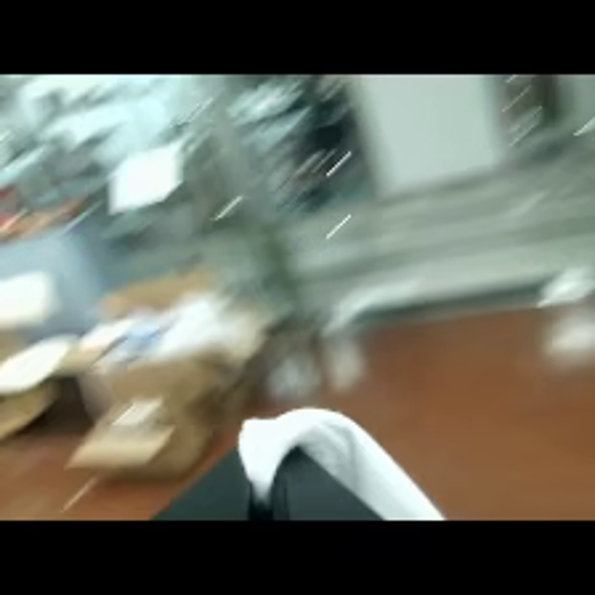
* **point column 221, row 479 depth from viewpoint:** 16 centimetres
* **point column 205, row 503 depth value:** 14 centimetres
